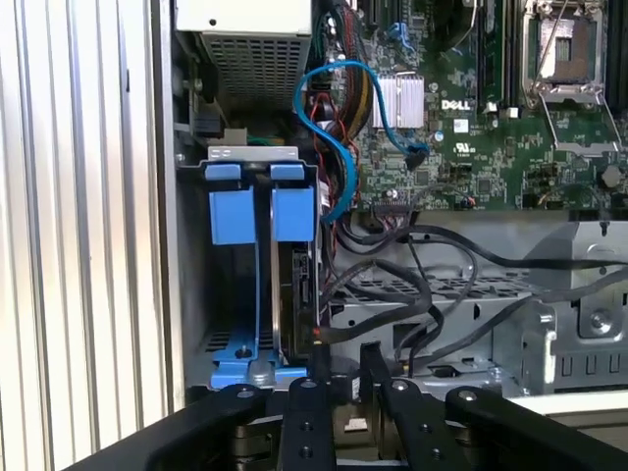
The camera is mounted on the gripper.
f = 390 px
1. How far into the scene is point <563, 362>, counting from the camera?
About 27.8 cm from the camera.
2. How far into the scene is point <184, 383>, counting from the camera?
About 18.6 cm from the camera.
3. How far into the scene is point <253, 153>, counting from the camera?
About 19.0 cm from the camera.
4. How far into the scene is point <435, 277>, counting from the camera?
About 35.6 cm from the camera.
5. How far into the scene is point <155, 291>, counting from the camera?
About 34.1 cm from the camera.
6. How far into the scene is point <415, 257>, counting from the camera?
About 34.8 cm from the camera.
